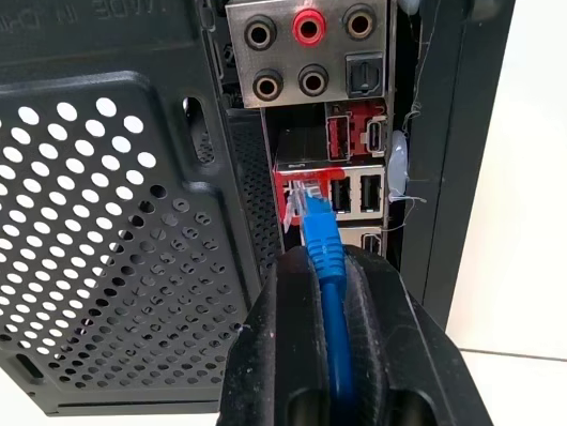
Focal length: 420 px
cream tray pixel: Can't see any cream tray.
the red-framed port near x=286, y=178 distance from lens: 12.4 centimetres.
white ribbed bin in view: No.
